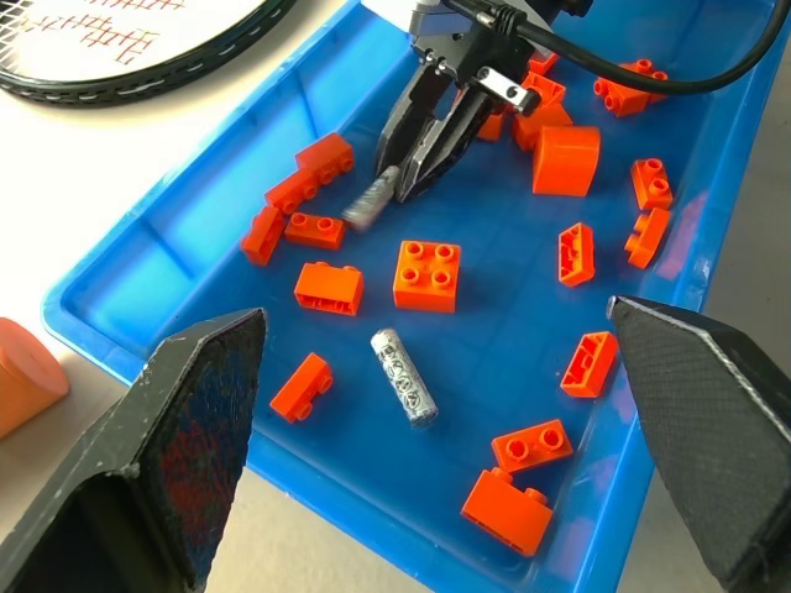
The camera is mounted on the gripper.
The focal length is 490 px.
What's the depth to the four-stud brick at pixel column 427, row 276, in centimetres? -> 23.5
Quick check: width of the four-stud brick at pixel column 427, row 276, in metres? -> 0.029
